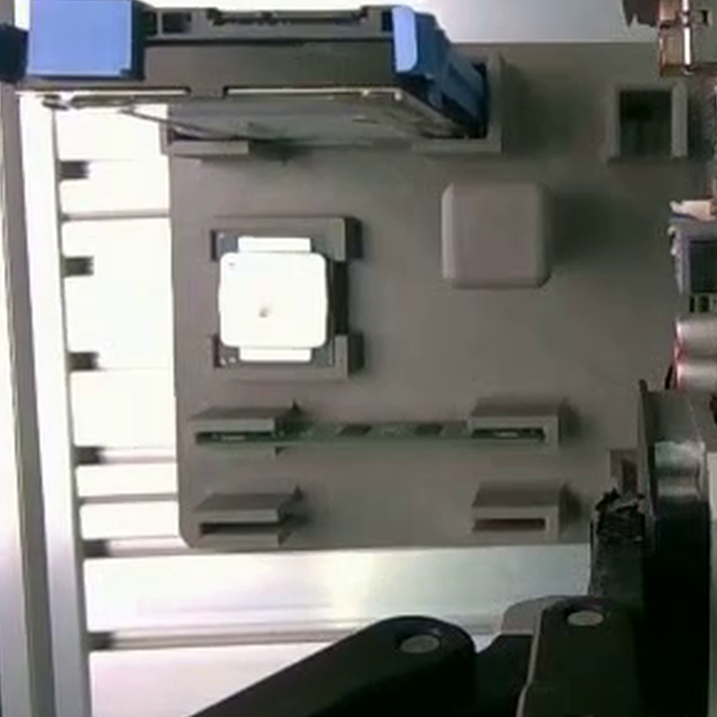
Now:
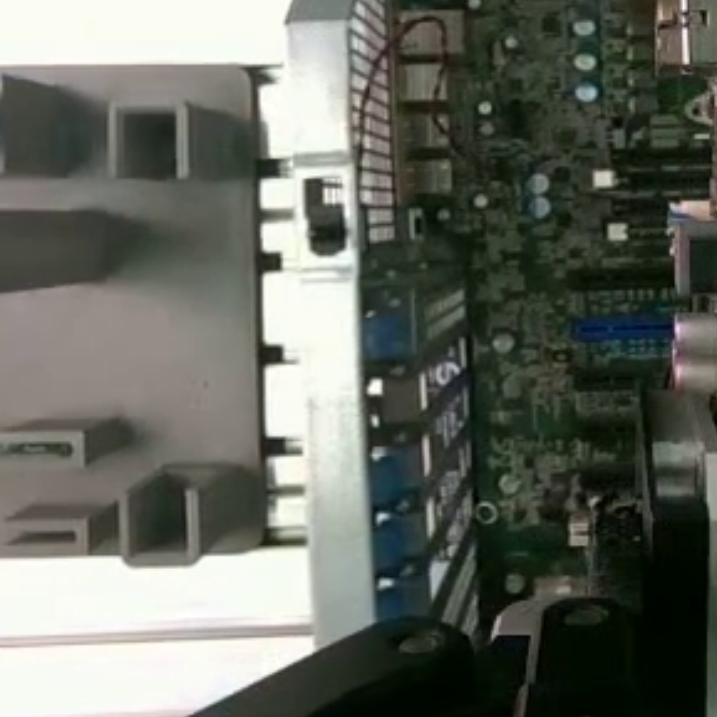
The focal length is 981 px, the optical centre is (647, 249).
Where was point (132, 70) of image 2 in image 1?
[581, 50]
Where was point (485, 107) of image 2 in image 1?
out of view
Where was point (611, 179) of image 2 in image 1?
out of view
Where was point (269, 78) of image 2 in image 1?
hidden
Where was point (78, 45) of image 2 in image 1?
[521, 24]
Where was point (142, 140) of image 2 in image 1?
[628, 119]
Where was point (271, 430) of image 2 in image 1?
hidden
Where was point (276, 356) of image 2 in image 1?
out of view
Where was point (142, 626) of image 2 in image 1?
hidden
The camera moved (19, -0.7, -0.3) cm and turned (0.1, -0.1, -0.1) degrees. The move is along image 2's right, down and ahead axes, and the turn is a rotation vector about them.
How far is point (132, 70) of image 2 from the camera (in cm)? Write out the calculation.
In image 1: (581, 50)
Lens distortion: small
Without the rotation = (581, 50) rotated by (-0.1, 0.1, 0.1) degrees = (583, 52)
Parallax in x = 583 − 132 = 451 px
Pixels from centre = 583 − 647 = -64 px
Depth = (focal length × move right − pixels from centre × move ahead) ÷ parallax = (981 × 19 − (-64) × (-0.3)) ÷ 451 = (18639 − 19.2) ÷ 451 = 18619.8 ÷ 451 = 41.3 cm
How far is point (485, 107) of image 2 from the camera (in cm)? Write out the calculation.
In image 1: out of view, so can't triangulate
Depth by eye ≈ 38.6 cm
